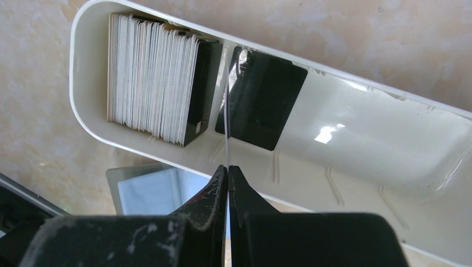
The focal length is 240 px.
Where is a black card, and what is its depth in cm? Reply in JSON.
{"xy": [264, 90], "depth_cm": 22.5}
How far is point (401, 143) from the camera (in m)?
0.225
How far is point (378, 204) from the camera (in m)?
0.208
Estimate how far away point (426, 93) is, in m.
0.208
